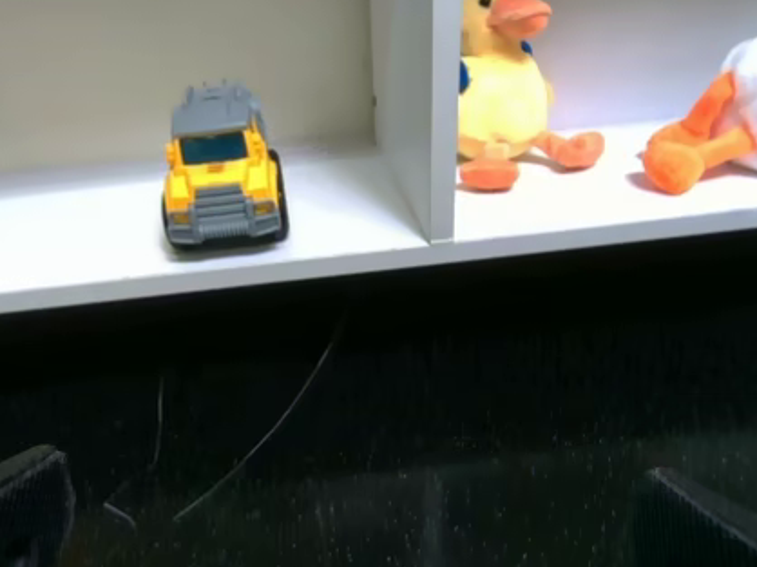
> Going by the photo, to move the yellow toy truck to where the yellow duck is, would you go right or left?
right
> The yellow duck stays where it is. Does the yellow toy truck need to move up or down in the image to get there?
up
